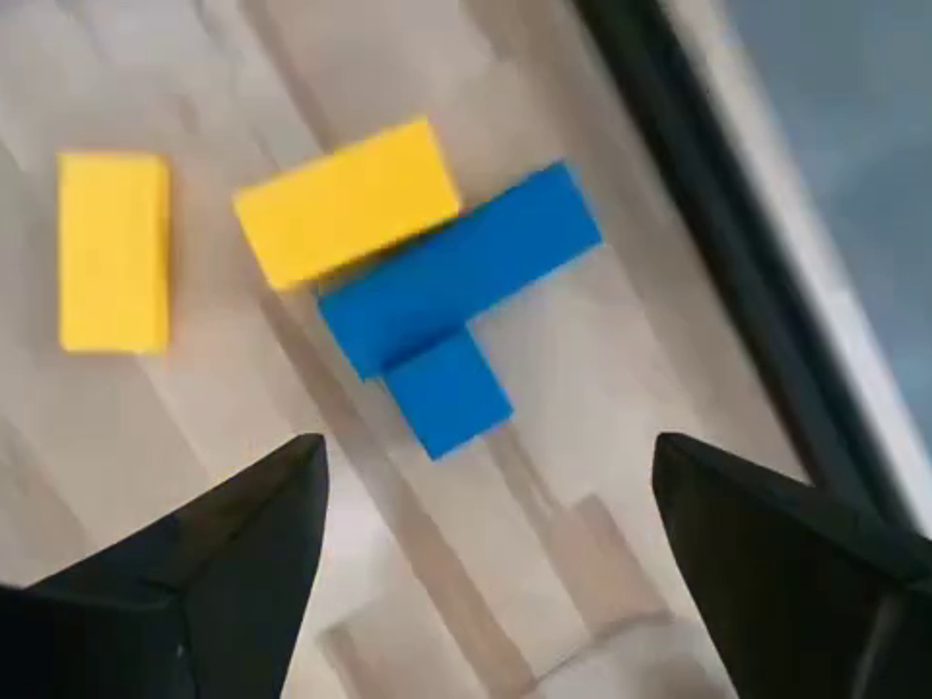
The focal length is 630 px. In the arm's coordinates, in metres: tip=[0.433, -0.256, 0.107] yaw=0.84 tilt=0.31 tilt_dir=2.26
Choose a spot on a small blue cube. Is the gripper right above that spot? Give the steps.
Small blue cube: at (445, 395)
Where the gripper would land: (462, 398)
Error right in the image ≈ -0.006 m
Error up in the image ≈ 0.002 m
Image right, in the arm's axes = (cos(yaw), sin(yaw)) = (cos(0.84), sin(0.84)) = (0.667, 0.745)
Image up, in the arm's axes = (-sin(yaw), cos(yaw)) = (-0.745, 0.667)
Move = error right · image right + error up · image up = -0.006 · (0.667, 0.745) + 0.002 · (-0.745, 0.667) = (-0.005, -0.003) m
Target = tip + move = (0.433, -0.256) + (-0.005, -0.003) = (0.428, -0.259) m
Distance to move = √((-0.005)² + (-0.003)²) = 0.006 m
Lined up (within 0.02 m)? 0.006 < 0.02, so yes
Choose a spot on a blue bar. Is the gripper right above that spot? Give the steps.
Blue bar: at (465, 263)
Where the gripper would land: (462, 398)
Error right in the image ≈ 0.002 m
Error up in the image ≈ 0.042 m
Image right, in the arm's axes = (cos(yaw), sin(yaw)) = (cos(0.84), sin(0.84)) = (0.667, 0.745)
Image up, in the arm's axes = (-sin(yaw), cos(yaw)) = (-0.745, 0.667)
Move = error right · image right + error up · image up = 0.002 · (0.667, 0.745) + 0.042 · (-0.745, 0.667) = (-0.030, 0.030) m
Target = tip + move = (0.433, -0.256) + (-0.030, 0.030) = (0.403, -0.226) m
Distance to move = √((-0.030)² + 0.030²) = 0.042 m
Lined up (within 0.02 m)? 0.042 ≥ 0.02, so no
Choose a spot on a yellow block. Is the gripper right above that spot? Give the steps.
Yellow block: at (346, 200)
Where the gripper would land: (462, 398)
Error right in the image ≈ -0.034 m
Error up in the image ≈ 0.058 m
Image right, in the arm's axes = (cos(yaw), sin(yaw)) = (cos(0.84), sin(0.84)) = (0.667, 0.745)
Image up, in the arm's axes = (-sin(yaw), cos(yaw)) = (-0.745, 0.667)
Move = error right · image right + error up · image up = -0.034 · (0.667, 0.745) + 0.058 · (-0.745, 0.667) = (-0.066, 0.013) m
Target = tip + move = (0.433, -0.256) + (-0.066, 0.013) = (0.367, -0.243) m
Distance to move = √((-0.066)² + 0.013²) = 0.067 m
Lined up (within 0.02 m)? 0.067 ≥ 0.02, so no
